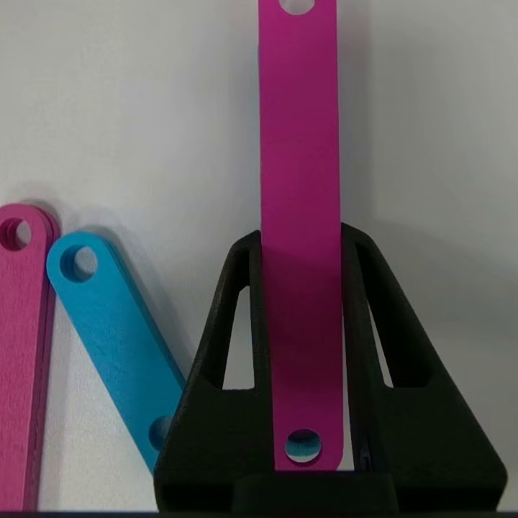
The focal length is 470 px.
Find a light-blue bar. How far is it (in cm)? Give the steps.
Location: (116, 338)
Endpoints: (92, 362), (157, 328)
Span in the image = √((157 − 92)² + (362 − 328)²) = 73 px
True span ≈ 1.9 cm
Depth = focal length × true span / span in the image = 470 × 1.9 / 73 = 12.2 cm
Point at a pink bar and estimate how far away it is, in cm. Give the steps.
Location: (300, 215)
Endpoints: (261, 236), (341, 234)
Span in the image = √((341 − 261)² + (236 − 234)²) = 80 px
True span ≈ 1.9 cm
Depth = focal length × true span / span in the image = 470 × 1.9 / 80 = 11.2 cm
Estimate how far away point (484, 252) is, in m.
0.13
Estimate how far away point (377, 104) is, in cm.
12.9
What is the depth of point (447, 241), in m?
0.13
